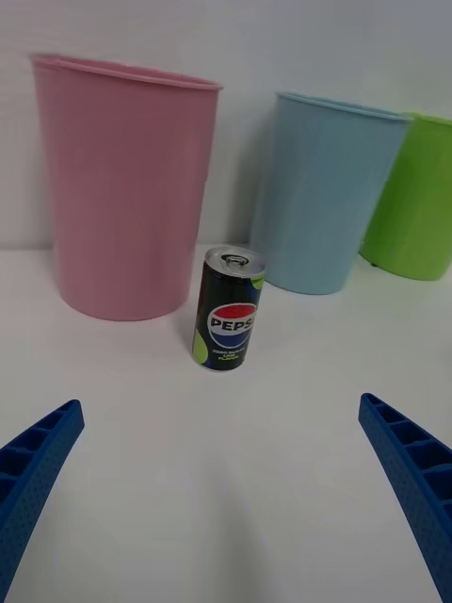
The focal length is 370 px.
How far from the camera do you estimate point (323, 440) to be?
0.932 ft

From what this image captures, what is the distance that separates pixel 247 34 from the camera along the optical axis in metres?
0.435

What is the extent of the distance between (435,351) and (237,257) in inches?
10.48

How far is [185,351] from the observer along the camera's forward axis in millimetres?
359

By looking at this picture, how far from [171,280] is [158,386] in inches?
4.71

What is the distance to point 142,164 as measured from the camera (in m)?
0.303

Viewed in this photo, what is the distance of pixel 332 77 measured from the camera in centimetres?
50.0

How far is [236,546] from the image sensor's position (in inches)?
8.17

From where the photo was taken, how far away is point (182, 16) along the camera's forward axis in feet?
1.324

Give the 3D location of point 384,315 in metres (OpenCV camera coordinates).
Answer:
(0.207, 0.015, 0.477)

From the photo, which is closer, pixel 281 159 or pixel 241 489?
pixel 241 489

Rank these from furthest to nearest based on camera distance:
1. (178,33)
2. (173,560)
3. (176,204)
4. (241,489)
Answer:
(178,33)
(176,204)
(241,489)
(173,560)

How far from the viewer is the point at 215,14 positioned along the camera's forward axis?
414mm

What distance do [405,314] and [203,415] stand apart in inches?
12.98

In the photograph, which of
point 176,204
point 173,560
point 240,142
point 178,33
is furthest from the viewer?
point 240,142

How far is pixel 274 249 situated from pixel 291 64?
9.39 inches

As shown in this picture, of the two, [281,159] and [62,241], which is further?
[281,159]

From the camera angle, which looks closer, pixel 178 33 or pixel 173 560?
pixel 173 560

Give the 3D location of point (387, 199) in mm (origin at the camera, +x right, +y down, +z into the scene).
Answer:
(248, -159, 561)

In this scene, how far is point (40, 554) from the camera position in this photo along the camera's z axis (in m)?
0.191

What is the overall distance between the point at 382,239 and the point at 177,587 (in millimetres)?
539

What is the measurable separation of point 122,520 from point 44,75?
0.315 meters

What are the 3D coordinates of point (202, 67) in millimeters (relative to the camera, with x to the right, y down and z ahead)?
(-26, -281, 438)
